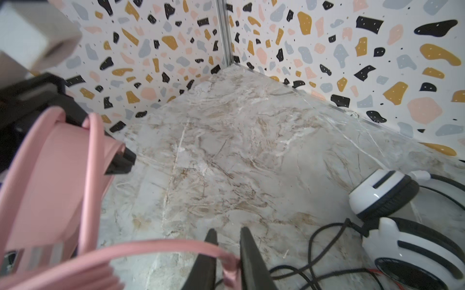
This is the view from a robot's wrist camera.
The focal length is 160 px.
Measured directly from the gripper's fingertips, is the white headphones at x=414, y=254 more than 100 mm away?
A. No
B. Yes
B.
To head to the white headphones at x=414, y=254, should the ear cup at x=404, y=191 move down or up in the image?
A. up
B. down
B.
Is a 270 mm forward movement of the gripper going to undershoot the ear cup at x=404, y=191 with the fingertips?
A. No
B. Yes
A.
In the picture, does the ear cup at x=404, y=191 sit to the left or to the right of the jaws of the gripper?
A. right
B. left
A.
